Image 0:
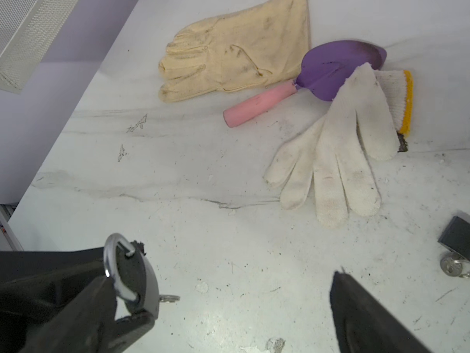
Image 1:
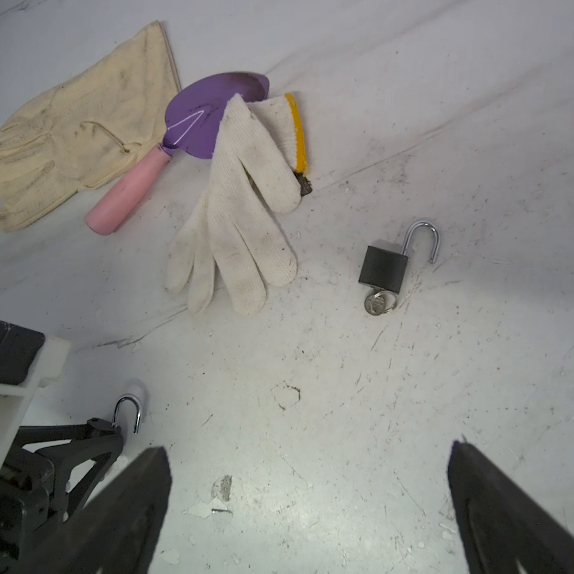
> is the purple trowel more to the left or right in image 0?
right
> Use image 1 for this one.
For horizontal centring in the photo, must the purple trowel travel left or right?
right
